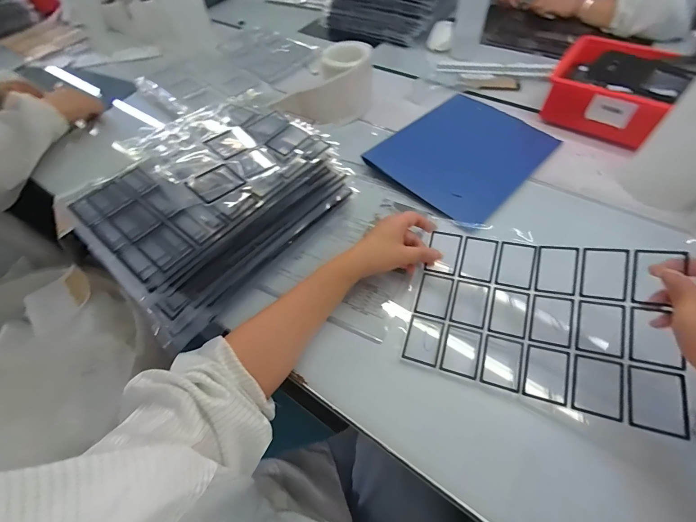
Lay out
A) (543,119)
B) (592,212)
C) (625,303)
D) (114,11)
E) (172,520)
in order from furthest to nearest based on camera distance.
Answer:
(114,11) → (543,119) → (592,212) → (625,303) → (172,520)

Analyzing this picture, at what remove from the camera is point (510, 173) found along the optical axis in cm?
61.0

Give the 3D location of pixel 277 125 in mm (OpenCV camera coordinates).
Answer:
(-109, -210, 496)

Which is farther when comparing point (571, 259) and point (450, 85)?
point (450, 85)

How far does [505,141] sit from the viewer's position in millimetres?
641

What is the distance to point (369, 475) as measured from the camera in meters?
0.468

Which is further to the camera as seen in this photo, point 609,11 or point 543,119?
point 609,11

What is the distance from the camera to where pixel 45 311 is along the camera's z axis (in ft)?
2.458

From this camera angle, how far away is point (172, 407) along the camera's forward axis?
0.897ft

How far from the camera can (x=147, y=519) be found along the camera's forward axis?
0.181 meters

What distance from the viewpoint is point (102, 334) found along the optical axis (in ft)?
2.509

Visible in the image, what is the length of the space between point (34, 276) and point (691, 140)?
1.311 m

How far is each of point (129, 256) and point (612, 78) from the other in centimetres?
86.4

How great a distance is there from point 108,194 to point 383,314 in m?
0.405

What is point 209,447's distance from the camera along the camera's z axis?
0.265 meters

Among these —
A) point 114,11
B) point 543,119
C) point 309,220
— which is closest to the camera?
point 309,220

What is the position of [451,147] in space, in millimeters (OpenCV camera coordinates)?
(205, -225, 634)

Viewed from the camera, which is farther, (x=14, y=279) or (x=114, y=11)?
(x=114, y=11)

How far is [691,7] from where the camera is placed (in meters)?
0.774

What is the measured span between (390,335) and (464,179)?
14.44 inches

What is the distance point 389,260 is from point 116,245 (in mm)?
328

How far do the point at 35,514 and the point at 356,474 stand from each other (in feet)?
1.350

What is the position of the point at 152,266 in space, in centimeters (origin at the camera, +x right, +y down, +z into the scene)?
(-21.6, 0.6, 35.4)
